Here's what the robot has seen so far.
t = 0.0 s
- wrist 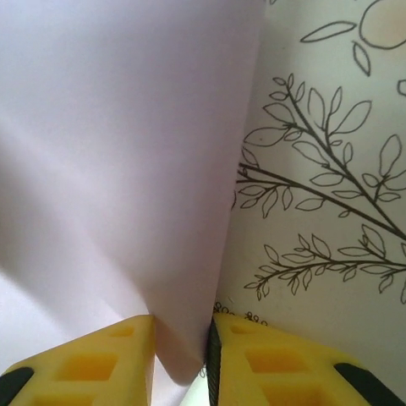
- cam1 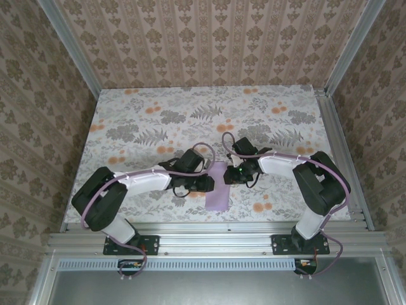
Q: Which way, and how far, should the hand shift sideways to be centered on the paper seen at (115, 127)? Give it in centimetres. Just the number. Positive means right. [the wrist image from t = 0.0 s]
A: -1.8
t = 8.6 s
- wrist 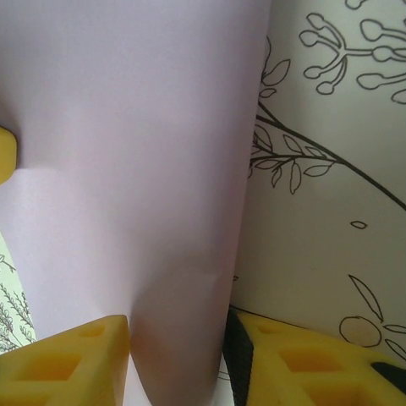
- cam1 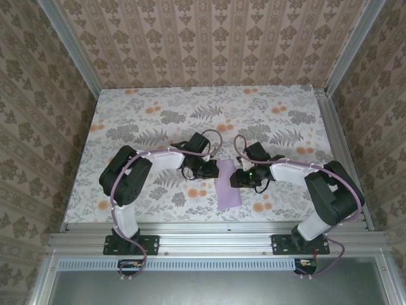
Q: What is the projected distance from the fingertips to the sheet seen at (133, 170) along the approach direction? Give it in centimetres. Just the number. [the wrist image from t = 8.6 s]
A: 1.1
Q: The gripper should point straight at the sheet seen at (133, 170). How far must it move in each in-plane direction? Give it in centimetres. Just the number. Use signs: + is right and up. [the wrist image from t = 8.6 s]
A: -1.3, 4.3
